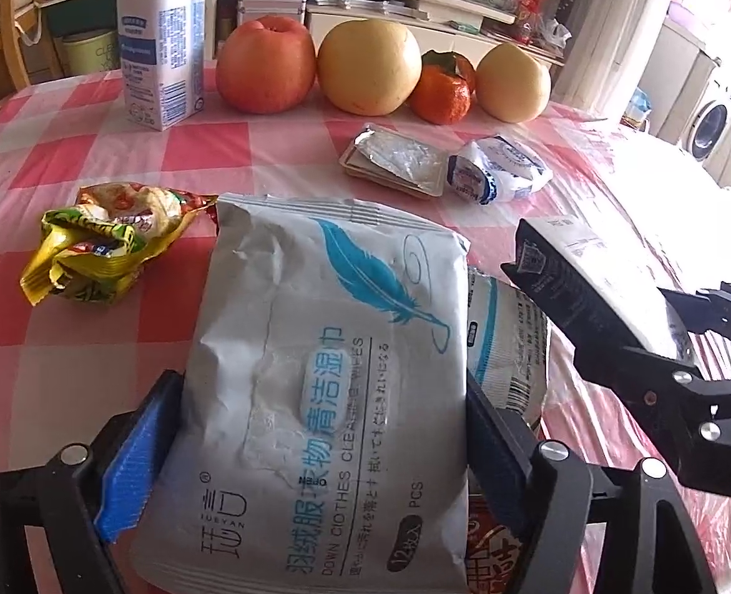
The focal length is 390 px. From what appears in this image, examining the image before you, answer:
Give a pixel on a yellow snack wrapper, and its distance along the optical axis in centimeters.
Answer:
(111, 242), 11.2 centimeters

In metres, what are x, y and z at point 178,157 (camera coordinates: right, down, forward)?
(-0.112, -0.084, 0.200)

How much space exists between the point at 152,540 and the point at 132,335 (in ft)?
0.286

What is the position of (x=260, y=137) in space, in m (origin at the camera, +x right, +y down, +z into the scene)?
(-0.067, -0.104, 0.228)

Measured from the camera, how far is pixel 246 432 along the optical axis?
0.089 meters

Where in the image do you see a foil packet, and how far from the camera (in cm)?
[394,160], 22.1 cm

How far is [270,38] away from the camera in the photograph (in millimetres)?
204

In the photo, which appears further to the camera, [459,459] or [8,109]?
[8,109]

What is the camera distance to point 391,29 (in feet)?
0.724

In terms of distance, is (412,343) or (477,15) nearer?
(412,343)

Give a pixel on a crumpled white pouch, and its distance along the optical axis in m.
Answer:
(500, 170), 0.223 m

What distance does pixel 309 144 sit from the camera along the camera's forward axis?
0.234 m

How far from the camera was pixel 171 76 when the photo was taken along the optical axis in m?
0.189

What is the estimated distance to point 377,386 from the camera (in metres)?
0.101

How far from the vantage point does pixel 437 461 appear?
95 mm

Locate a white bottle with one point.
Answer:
(161, 35)

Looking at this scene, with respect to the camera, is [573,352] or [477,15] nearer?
[573,352]

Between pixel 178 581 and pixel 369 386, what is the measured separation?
7.3 centimetres

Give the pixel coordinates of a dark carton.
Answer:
(559, 260)

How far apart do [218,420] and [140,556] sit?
0.148 ft

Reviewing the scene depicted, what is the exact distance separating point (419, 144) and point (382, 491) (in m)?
0.222

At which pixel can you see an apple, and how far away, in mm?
(266,64), 211 mm

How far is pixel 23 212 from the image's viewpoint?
0.489ft
